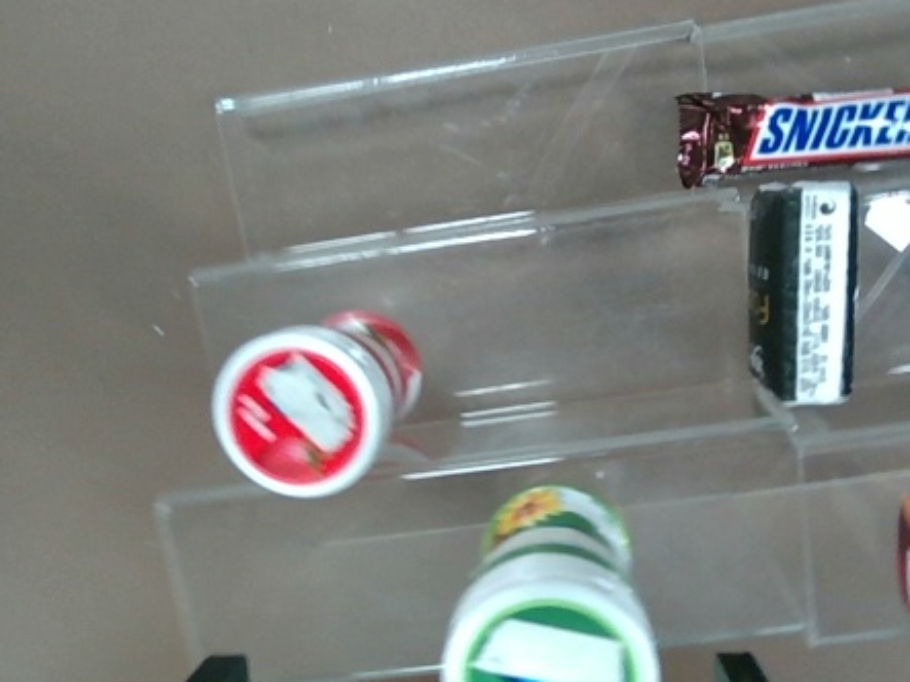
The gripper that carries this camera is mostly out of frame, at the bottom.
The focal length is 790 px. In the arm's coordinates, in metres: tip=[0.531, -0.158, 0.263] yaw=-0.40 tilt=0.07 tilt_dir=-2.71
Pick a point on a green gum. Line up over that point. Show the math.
Green gum: pixel (549, 658)
Spot straight below the gripper: (524, 481)
Offset right in the image ~ 0.010 m
Offset up in the image ~ -0.022 m
Image right, in the arm's axes = (cos(yaw), sin(yaw)) = (cos(-0.40), sin(-0.40)) = (0.921, -0.389)
Image up, in the arm's axes = (-sin(yaw), cos(yaw)) = (0.389, 0.921)
Move = offset right * image right + offset up * image up = 0.010 * (0.921, -0.389) + (-0.022) * (0.389, 0.921) = (0.001, -0.024) m
Goal = tip + move = (0.531, -0.158) + (0.001, -0.024) = (0.532, -0.182) m
Length of the move = sqrt(0.001**2 + (-0.024)**2) = 0.024 m
Lined up before moving (within 0.02 m)? 0.024 >= 0.02, so no
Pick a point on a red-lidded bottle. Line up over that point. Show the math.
Red-lidded bottle: pixel (298, 411)
Spot straight below the gripper: (524, 481)
Offset right in the image ~ -0.071 m
Offset up in the image ~ 0.030 m
Image right, in the arm's axes = (cos(yaw), sin(yaw)) = (cos(-0.40), sin(-0.40)) = (0.921, -0.389)
Image up, in the arm's axes = (-sin(yaw), cos(yaw)) = (0.389, 0.921)
Move = offset right * image right + offset up * image up = -0.071 * (0.921, -0.389) + 0.030 * (0.389, 0.921) = (-0.054, 0.055) m
Goal = tip + move = (0.531, -0.158) + (-0.054, 0.055) = (0.477, -0.103) m
Length of the move = sqrt((-0.054)**2 + 0.055**2) = 0.077 m
Lined up before moving (within 0.02 m)? 0.077 >= 0.02, so no
